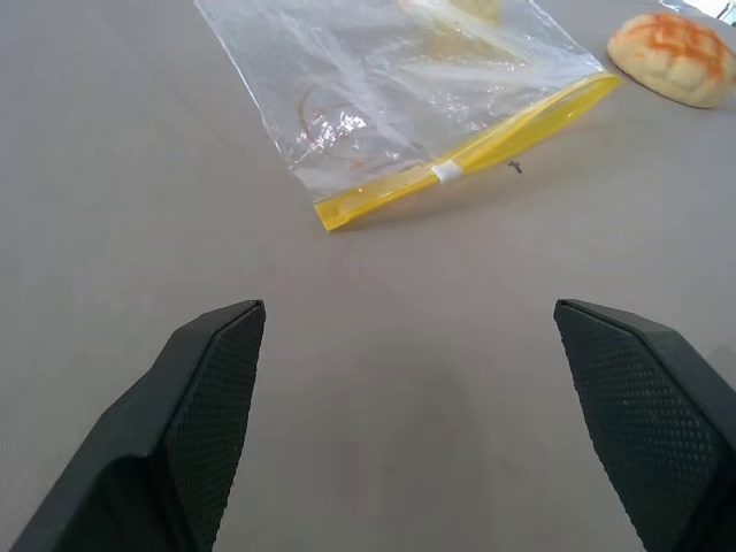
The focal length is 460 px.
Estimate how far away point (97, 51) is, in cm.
19.0
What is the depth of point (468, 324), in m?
0.152
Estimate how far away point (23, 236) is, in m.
0.132
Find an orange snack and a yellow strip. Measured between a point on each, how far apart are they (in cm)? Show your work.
Orange snack: at (673, 54), depth ~ 31.3 cm
Yellow strip: at (504, 140), depth ~ 20.1 cm
Gap across the image ~ 17.8 cm
Depth gap = 31.3 - 20.1 = 11.2 cm
Distance = sqrt(gap across the image**2 + depth gap**2) = sqrt(17.8**2 + 11.2**2) = 21.0 cm
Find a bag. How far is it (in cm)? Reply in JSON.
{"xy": [386, 98], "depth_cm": 21.6}
